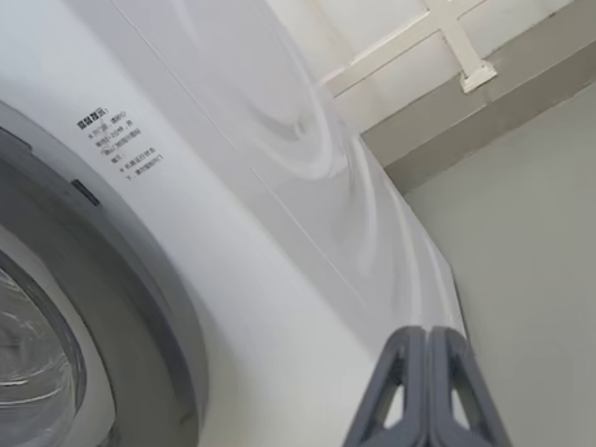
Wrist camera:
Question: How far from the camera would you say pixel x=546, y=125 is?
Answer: I'd estimate 112.3 cm.

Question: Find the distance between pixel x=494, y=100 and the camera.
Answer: 114.2 cm.

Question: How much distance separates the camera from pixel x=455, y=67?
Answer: 123.5 cm or so.

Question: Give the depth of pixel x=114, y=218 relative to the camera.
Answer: Pixel x=114, y=218 sits about 42.7 cm away.

